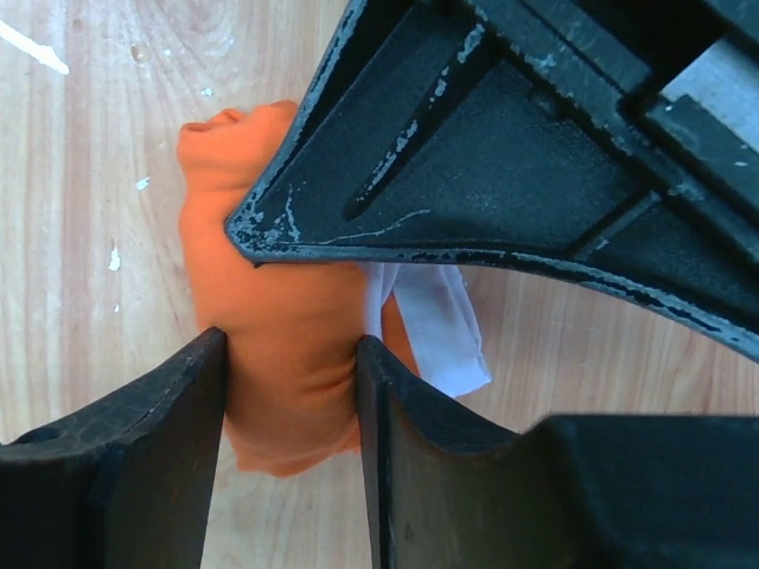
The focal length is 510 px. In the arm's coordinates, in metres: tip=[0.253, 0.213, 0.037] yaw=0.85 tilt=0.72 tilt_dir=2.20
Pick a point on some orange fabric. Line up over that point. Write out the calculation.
Orange fabric: pixel (285, 308)
Where the gripper would land: (290, 343)
Offset right in the picture ≈ -0.003 m
Offset up in the picture ≈ 0.014 m
Picture right, in the arm's axes = (cos(yaw), sin(yaw)) = (cos(0.85), sin(0.85)) = (0.660, 0.751)
Picture up, in the arm's axes = (-sin(yaw), cos(yaw)) = (-0.751, 0.660)
Move = offset right × picture right + offset up × picture up = -0.003 × (0.660, 0.751) + 0.014 × (-0.751, 0.660) = (-0.012, 0.007) m
Target = tip + move = (0.253, 0.213) + (-0.012, 0.007) = (0.241, 0.220) m
Distance to move = √((-0.012)² + 0.007²) = 0.014 m
Lined up already (within 0.02 m)? 0.014 < 0.02, so yes
